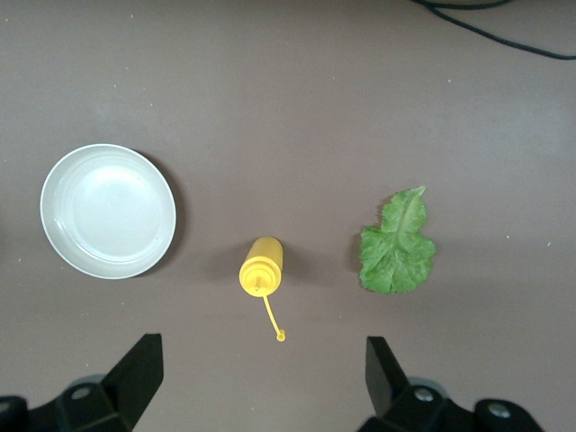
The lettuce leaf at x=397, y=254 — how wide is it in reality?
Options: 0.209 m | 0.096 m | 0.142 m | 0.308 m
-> 0.096 m
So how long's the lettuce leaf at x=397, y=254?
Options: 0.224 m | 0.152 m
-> 0.152 m
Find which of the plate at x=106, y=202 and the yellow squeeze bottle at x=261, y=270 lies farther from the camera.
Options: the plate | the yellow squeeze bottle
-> the plate
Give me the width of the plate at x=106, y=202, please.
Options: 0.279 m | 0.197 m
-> 0.197 m
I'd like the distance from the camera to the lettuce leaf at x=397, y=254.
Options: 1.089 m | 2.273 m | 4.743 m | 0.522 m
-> 0.522 m
